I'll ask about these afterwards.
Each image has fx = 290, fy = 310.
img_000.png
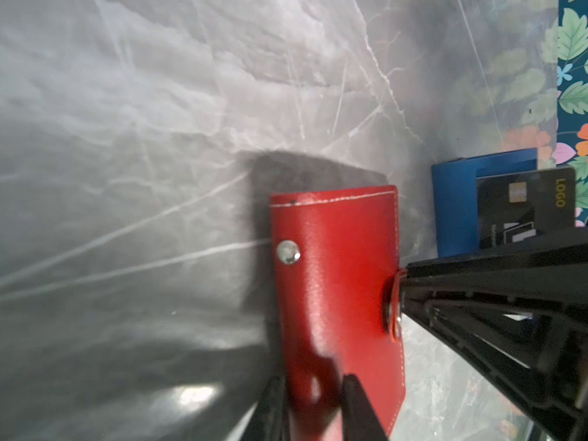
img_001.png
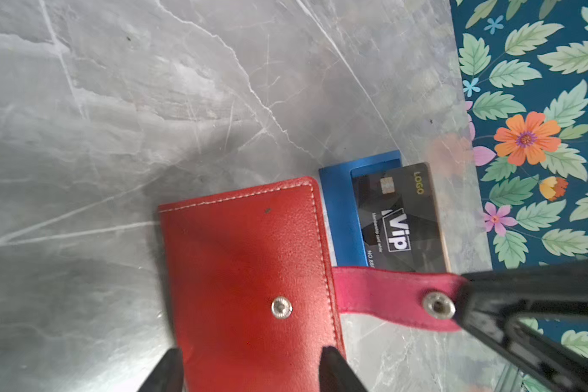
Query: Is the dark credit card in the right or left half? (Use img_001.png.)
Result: right
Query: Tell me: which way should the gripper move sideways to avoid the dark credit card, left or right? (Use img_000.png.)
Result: left
